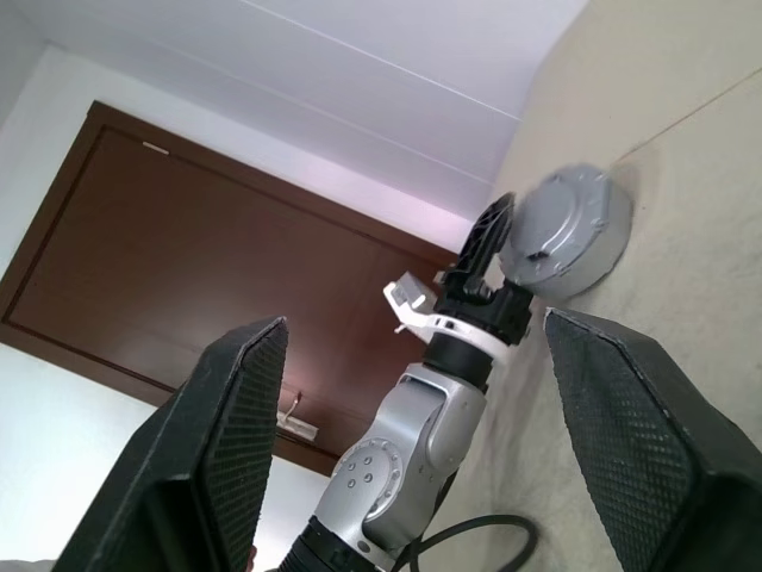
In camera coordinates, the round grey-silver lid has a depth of twenty-nine centimetres.
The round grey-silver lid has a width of seven centimetres.
